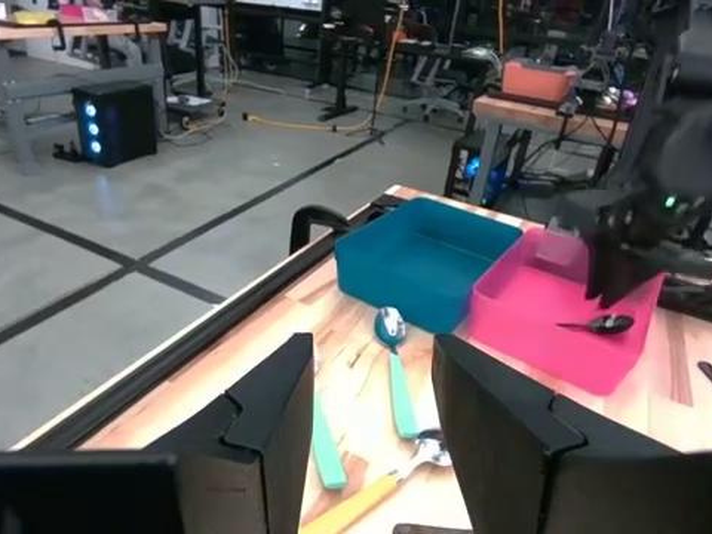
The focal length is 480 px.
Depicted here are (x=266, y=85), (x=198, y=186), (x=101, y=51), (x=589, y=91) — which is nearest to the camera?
(x=589, y=91)

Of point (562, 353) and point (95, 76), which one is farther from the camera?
point (95, 76)

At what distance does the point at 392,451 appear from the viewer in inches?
17.25

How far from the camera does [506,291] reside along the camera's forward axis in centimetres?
70.2

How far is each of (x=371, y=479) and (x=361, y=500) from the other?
2.4 centimetres

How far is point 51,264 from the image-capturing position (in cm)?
209.6

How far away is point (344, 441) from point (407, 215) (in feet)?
1.443

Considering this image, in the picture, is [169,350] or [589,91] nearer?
[169,350]

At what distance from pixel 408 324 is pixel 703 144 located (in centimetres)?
34.7

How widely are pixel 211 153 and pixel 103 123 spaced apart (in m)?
0.776

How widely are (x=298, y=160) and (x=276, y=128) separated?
0.857 meters

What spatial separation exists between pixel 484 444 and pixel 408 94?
5.469m

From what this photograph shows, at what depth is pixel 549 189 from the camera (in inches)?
115.94

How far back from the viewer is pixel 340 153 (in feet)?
12.536

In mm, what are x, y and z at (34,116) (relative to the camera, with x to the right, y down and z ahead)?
(-2079, -976, 2975)

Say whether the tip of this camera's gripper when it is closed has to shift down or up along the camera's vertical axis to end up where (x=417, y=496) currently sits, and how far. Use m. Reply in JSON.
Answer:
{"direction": "down", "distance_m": 0.171}

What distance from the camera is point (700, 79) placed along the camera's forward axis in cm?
46.6

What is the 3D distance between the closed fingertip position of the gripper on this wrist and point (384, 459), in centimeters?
35.4

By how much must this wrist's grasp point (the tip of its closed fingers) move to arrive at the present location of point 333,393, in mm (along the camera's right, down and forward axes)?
(-28, 110, 383)

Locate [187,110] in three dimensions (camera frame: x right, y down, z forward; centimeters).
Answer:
(-144.5, -134.0, 403.1)

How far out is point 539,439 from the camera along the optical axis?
63 millimetres

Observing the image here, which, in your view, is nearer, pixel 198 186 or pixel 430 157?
pixel 198 186

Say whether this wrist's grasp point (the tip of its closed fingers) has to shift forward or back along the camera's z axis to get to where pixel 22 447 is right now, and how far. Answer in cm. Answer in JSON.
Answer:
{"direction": "forward", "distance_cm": 26.7}

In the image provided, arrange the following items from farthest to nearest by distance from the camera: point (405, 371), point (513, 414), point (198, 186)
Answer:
point (198, 186) > point (405, 371) > point (513, 414)

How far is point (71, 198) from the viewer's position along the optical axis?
8.834ft

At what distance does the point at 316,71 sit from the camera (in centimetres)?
554.1

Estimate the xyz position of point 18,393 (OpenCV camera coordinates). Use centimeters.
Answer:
(-108.2, 40.6, 146.3)
